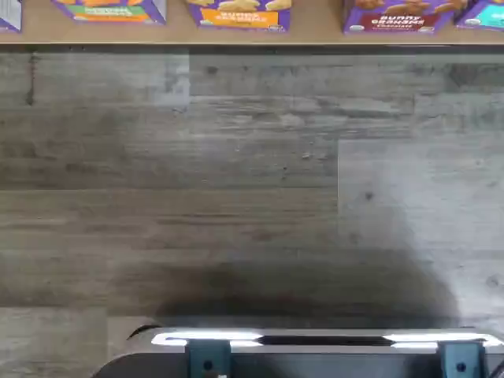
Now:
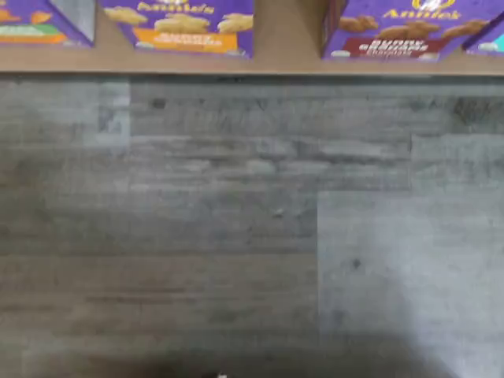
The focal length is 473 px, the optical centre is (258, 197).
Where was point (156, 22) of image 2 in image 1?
[220, 3]
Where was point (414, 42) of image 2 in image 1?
[413, 17]
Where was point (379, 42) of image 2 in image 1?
[386, 17]
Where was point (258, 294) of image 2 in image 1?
[290, 220]
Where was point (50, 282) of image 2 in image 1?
[129, 209]
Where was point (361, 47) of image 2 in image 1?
[372, 22]
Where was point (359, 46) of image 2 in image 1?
[371, 21]
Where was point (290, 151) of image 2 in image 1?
[316, 108]
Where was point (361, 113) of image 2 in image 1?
[374, 76]
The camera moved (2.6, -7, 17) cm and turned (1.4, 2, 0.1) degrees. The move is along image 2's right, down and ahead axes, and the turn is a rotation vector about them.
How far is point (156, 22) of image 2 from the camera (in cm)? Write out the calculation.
Match in image 1: (220, 3)
Lens distortion: small
Corrected for the turn = (220, 3) rotated by (-1.4, -2, -0.1) degrees = (203, 16)
Shift in x = 203 - 156 = 47 px
Pixels from centre = 203 - 258 = -55 px
Depth = (focal length * move right - pixels from centre * move ahead) / shift = (473 * 2.6 - (-55) * 17) / 47 = (1229.8 - (-935)) / 47 = 2164.8 / 47 = 46.1 cm
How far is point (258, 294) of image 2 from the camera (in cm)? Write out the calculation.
Match in image 1: (290, 220)
Lens distortion: small
Corrected for the turn = (290, 220) rotated by (-1.4, -2, -0.1) degrees = (274, 232)
Shift in y = 232 - 294 = -62 px
Pixels from centre = 232 - 197 = 35 px
Depth = (focal length * move down - pixels from centre * move ahead) / shift = (473 * (-7) - 35 * 17) / (-62) = (-3311 - 595) / (-62) = -3906 / (-62) = 63.0 cm
